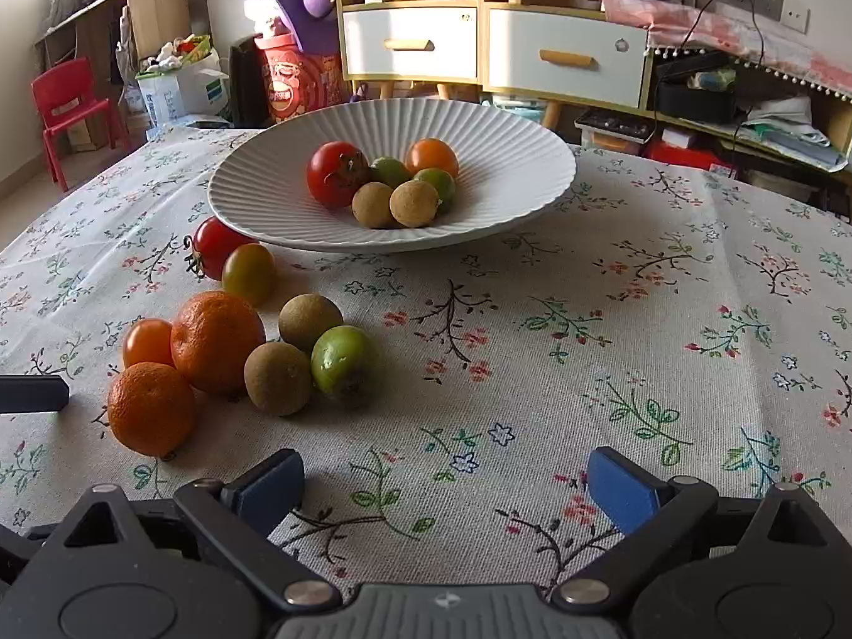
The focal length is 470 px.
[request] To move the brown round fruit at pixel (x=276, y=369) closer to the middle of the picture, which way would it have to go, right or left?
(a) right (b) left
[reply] a
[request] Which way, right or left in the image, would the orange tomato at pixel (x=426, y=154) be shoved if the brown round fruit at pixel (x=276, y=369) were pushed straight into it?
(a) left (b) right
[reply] b
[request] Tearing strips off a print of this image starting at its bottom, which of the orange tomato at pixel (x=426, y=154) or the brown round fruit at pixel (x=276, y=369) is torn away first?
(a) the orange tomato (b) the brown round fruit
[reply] b
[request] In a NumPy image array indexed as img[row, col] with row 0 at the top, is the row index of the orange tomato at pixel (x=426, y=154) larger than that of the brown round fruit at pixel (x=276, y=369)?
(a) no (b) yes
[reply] a
